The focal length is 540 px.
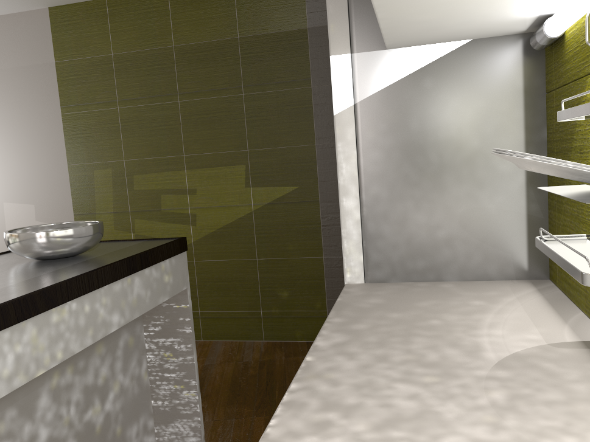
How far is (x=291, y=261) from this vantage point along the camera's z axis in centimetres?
411

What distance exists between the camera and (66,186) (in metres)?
4.46

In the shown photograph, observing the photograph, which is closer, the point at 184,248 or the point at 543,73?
the point at 543,73

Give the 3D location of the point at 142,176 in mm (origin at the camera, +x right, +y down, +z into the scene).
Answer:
(-1219, -354, 4296)

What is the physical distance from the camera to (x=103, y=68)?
426 centimetres

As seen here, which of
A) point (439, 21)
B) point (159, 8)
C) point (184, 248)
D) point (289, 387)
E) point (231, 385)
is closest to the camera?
point (289, 387)

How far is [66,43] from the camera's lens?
4.30 meters

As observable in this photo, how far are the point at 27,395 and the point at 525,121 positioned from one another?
147cm

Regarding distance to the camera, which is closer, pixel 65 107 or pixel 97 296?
pixel 97 296

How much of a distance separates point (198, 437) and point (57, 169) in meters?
3.09

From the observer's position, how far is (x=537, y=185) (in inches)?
47.5

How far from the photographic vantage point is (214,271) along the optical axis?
4262mm

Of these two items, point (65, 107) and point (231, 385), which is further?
point (65, 107)

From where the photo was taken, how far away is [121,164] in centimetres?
432

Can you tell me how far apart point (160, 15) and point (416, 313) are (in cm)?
373

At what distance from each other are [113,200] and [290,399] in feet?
13.0

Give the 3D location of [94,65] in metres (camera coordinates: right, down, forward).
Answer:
(-1.59, -1.23, 4.27)

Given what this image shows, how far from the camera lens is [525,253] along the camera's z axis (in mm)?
1230

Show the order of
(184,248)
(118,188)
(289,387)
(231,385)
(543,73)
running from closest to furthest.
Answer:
1. (289,387)
2. (543,73)
3. (184,248)
4. (231,385)
5. (118,188)

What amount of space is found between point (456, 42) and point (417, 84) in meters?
0.12

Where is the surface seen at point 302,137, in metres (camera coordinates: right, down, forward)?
(0.05, -0.62, 3.97)

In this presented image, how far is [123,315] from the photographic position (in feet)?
5.35

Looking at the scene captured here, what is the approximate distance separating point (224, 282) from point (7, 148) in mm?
2196
